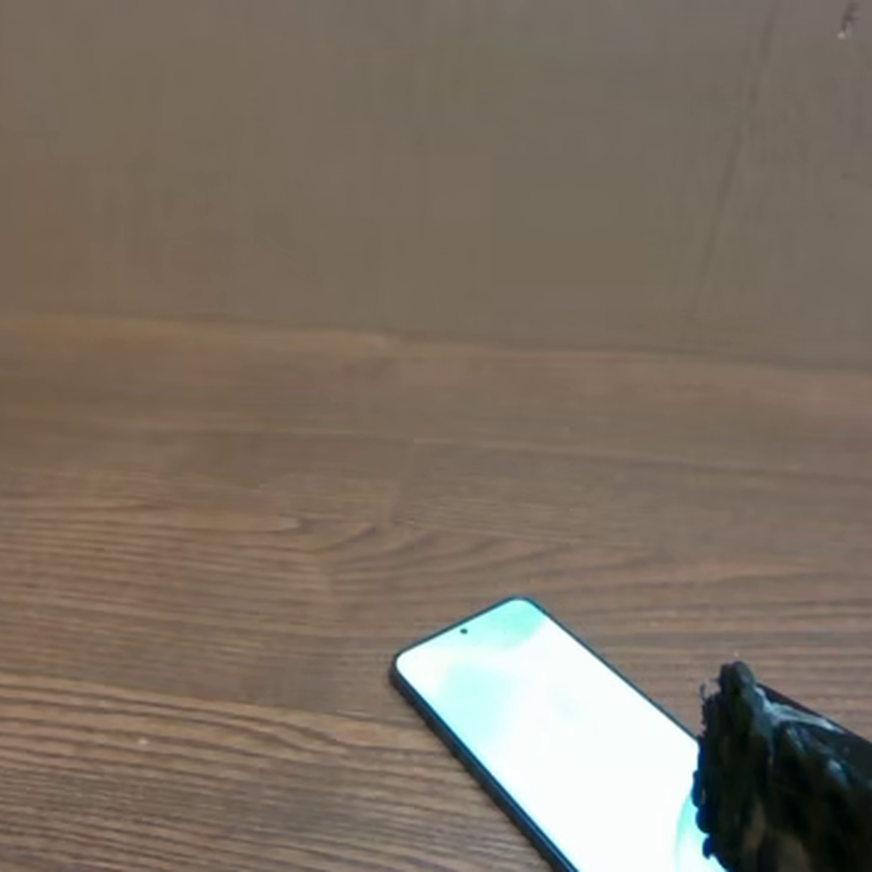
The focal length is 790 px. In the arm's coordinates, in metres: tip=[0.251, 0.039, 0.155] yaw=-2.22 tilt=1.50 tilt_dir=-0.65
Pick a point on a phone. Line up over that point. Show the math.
Phone: pixel (575, 752)
Where the gripper would land: below the image
Offset right in the image: about 0.092 m
Offset up in the image: about 0.120 m
Image right, in the arm's axes = (cos(yaw), sin(yaw)) = (cos(-2.22), sin(-2.22)) = (-0.605, -0.797)
Image up, in the arm's axes = (-sin(yaw), cos(yaw)) = (0.797, -0.605)
Move = offset right * image right + offset up * image up = 0.092 * (-0.605, -0.797) + 0.120 * (0.797, -0.605) = (0.040, -0.146) m
Goal = tip + move = (0.251, 0.039) + (0.040, -0.146) = (0.291, -0.107) m
Length of the move = sqrt(0.040^2 + (-0.146)^2) = 0.151 m
Already lined up (within 0.02 m)? 0.151 >= 0.02, so no
